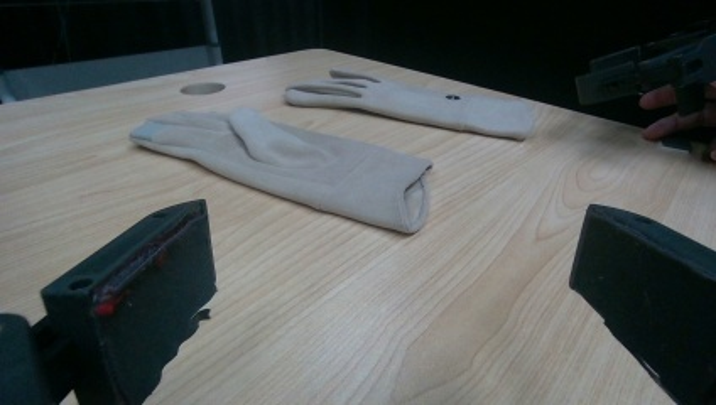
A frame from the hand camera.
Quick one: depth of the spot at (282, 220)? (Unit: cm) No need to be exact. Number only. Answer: 22
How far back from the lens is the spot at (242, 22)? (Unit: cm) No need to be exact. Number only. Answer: 114
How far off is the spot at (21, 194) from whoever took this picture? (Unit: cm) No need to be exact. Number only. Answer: 23
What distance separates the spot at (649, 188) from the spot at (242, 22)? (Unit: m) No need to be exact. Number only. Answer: 1.19
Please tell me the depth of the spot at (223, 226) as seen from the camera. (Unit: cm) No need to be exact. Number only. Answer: 21
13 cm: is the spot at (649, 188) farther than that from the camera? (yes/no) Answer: Yes.
